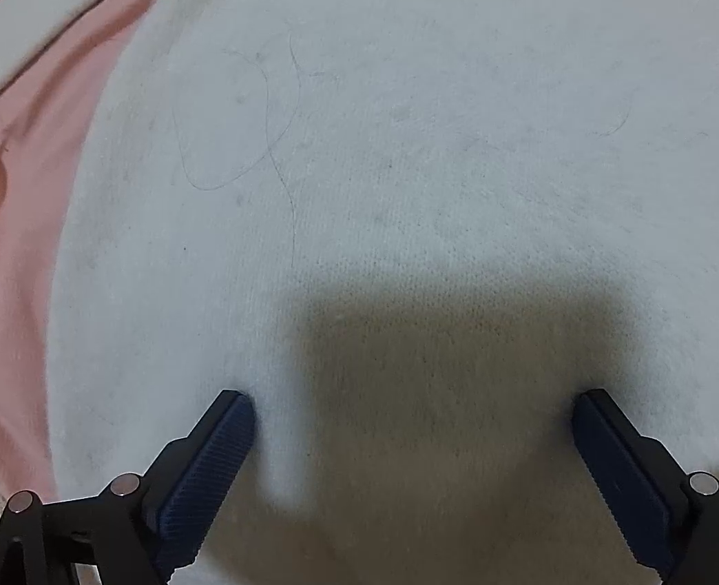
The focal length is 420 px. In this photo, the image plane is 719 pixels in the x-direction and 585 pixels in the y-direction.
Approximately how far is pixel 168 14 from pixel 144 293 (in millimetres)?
99

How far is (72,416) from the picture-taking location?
118mm

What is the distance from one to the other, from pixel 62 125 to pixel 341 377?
0.160 meters

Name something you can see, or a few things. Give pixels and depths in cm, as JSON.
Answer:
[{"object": "white fuzzy cardigan", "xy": [413, 119], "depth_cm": 10.0}]

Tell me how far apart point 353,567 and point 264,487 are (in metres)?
0.034

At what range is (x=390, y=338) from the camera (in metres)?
0.099

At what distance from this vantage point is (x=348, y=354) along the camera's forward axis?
10.1 centimetres

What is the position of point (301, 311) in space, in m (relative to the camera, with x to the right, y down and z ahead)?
(-0.014, 0.005, 0.103)

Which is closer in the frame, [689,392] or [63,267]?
[689,392]

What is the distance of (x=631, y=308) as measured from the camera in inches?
3.33

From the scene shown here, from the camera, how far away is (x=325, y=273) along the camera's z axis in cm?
10.2

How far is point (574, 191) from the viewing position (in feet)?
0.293

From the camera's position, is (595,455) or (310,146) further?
(310,146)

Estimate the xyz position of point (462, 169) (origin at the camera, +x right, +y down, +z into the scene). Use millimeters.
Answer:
(24, -29, 96)

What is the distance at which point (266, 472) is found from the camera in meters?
0.106

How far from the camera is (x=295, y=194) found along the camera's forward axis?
0.105m

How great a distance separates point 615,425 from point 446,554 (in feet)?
0.184
